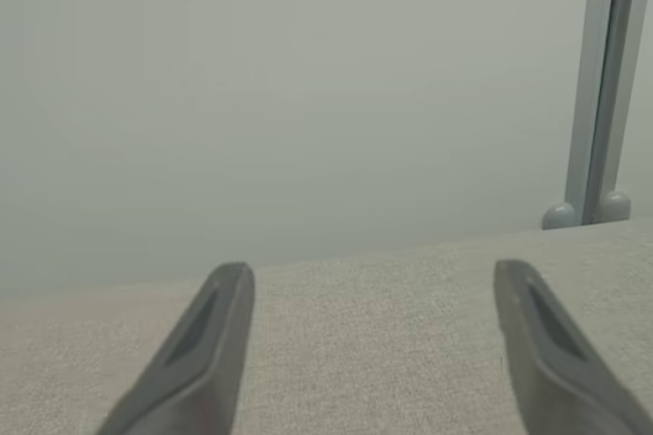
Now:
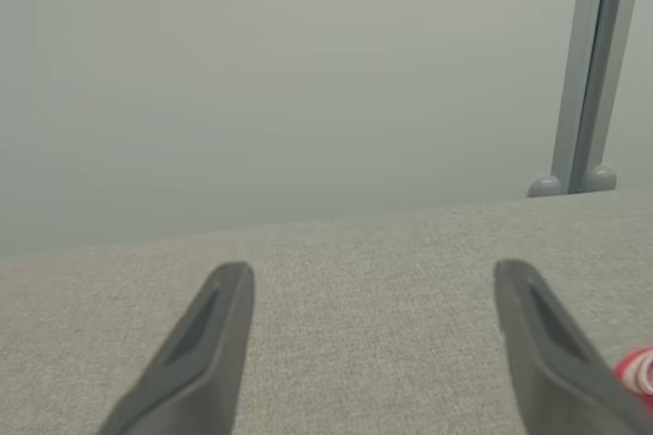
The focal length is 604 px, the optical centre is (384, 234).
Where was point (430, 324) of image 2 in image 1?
[446, 363]
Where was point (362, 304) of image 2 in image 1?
[380, 344]
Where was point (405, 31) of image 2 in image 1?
[417, 67]
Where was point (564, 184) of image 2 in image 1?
[578, 213]
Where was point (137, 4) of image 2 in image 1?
[159, 50]
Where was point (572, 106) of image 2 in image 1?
[583, 134]
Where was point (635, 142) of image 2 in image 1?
[647, 167]
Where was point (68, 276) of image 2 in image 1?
[99, 320]
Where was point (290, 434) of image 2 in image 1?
out of view
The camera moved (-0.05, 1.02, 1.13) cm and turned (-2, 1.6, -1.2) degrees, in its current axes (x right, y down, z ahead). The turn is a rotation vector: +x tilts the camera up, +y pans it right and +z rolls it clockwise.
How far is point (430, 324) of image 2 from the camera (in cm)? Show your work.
Match in image 1: (446, 363)
Lens distortion: small
Corrected for the turn = (446, 363) rotated by (2, -1.6, 1.2) degrees = (426, 342)
Parallax in y = 342 - 324 = 18 px
Pixels from centre = 342 - 234 = 108 px
Depth = (focal length * move down - pixels from centre * move ahead) / parallax = (604 * 1.02 - 108 * 1.13) / 18 = (616.08 - 122.04) / 18 = 494.04 / 18 = 27.4 cm
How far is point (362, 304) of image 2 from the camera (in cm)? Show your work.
Match in image 1: (380, 344)
Lens distortion: small
Corrected for the turn = (380, 344) rotated by (2, -1.6, 1.2) degrees = (361, 322)
Parallax in y = 322 - 304 = 18 px
Pixels from centre = 322 - 234 = 88 px
Depth = (focal length * move down - pixels from centre * move ahead) / parallax = (604 * 1.02 - 88 * 1.13) / 18 = (616.08 - 99.44) / 18 = 516.64 / 18 = 28.7 cm
